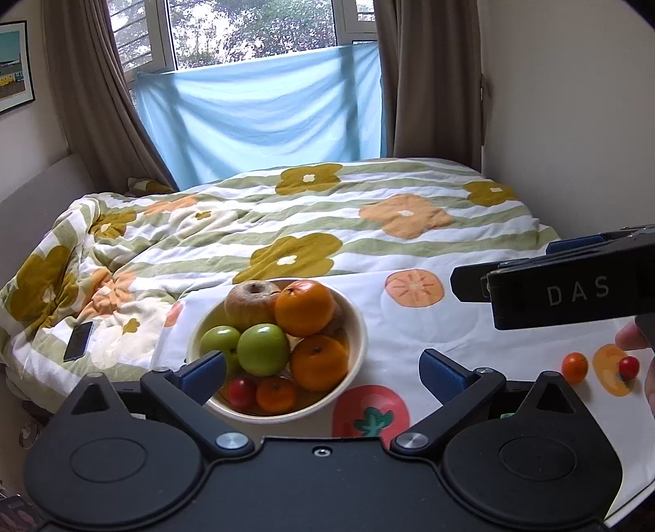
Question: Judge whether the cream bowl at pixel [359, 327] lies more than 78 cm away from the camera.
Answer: no

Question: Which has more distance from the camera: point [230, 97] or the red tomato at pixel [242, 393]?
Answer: point [230, 97]

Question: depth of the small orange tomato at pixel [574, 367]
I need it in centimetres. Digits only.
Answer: 24.6

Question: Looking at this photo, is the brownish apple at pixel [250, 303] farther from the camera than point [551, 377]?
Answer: yes

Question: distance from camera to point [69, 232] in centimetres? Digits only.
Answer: 72.3

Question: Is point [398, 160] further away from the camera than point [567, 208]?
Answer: yes

